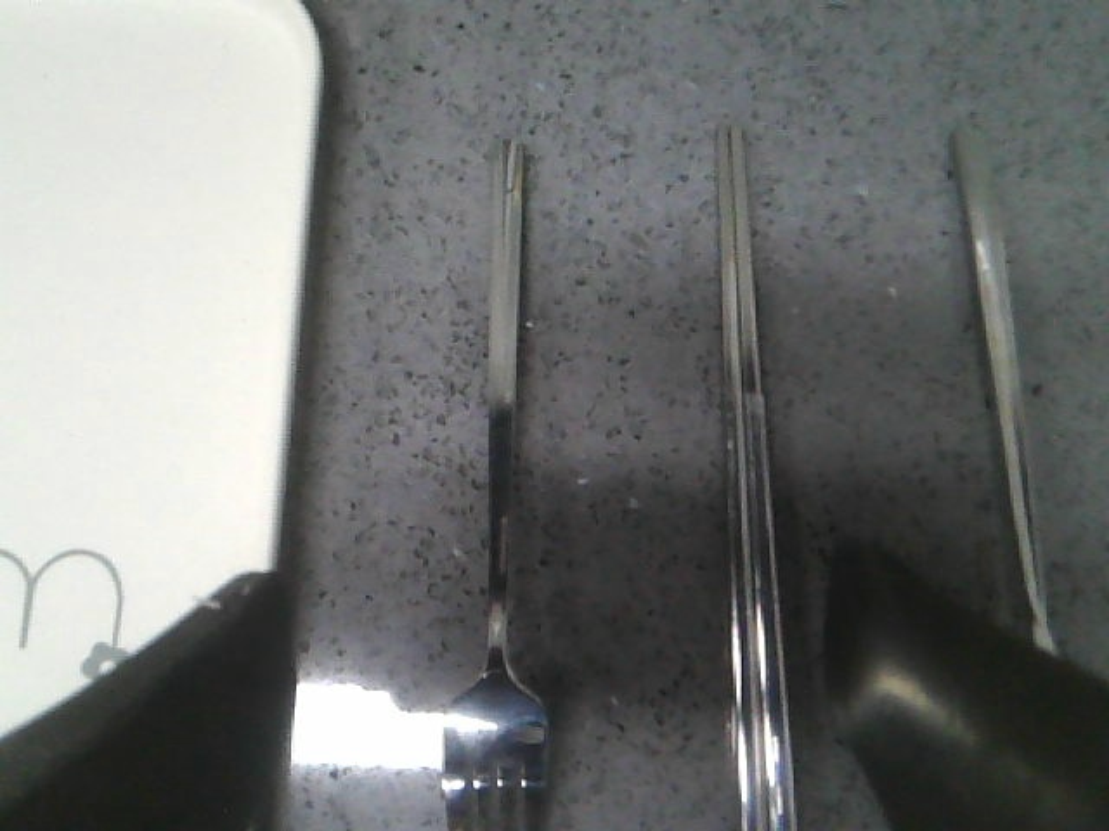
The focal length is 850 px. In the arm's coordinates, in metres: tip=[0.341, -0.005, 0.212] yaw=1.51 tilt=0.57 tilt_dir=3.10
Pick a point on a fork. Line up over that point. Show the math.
Fork: at (494, 726)
Spot straight below the gripper: (574, 604)
Gap right in the picture ~ -0.019 m
Gap up in the picture ~ -0.026 m
Picture right, in the arm's axes = (cos(yaw), sin(yaw)) = (cos(1.51), sin(1.51)) = (0.061, 0.998)
Picture up, in the arm's axes = (-sin(yaw), cos(yaw)) = (-0.998, 0.061)
Move = gap right * picture right + gap up * picture up = -0.019 * (0.061, 0.998) + (-0.026) * (-0.998, 0.061) = (0.025, -0.021) m
Target = tip + move = (0.341, -0.005) + (0.025, -0.021) = (0.366, -0.026) m
Distance to move = sqrt(0.025**2 + (-0.021)**2) = 0.033 m
Lined up before moving (within 0.02 m)? 0.033 >= 0.02, so no
